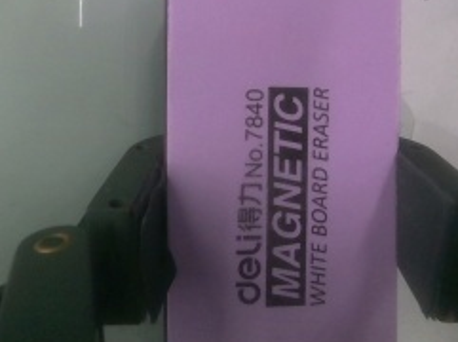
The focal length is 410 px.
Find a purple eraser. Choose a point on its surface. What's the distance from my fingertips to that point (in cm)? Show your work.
Where the fingertips would meet: pixel (270, 168), depth ≈ 11.4 cm
Purple eraser: pixel (284, 4), depth ≈ 8.5 cm
Forward = object depth - fingertip depth = 8.5 - 11.4 = -2.9 cm
Right of the fingertips ≈ 0.0 cm
Down from the fingertips ≈ -3.5 cm
Total distance = sqrt(forward^2 + right^2 + down^2) = sqrt((-2.9)^2 + 0.0^2 + (-3.5)^2) = 4.5 cm
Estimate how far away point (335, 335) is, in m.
0.09
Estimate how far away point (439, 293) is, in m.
0.07
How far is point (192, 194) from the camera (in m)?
0.09
